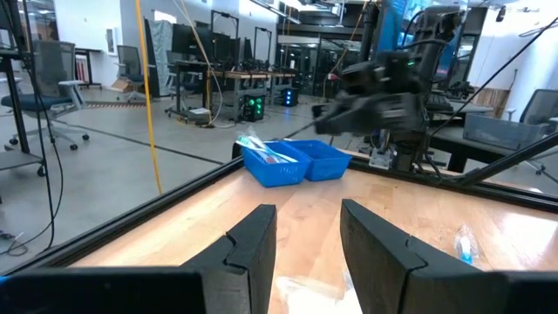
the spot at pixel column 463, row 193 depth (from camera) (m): 0.68
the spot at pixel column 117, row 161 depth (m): 2.75
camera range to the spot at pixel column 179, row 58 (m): 4.26
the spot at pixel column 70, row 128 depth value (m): 3.44
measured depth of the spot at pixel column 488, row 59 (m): 3.90
